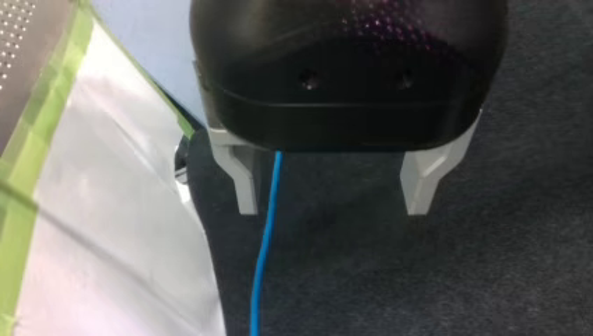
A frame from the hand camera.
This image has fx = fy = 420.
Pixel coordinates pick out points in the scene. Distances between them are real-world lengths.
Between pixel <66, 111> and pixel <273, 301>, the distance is 0.42 m.
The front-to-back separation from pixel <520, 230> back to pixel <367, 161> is 0.20 m.
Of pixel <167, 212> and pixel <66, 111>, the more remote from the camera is pixel <167, 212>.
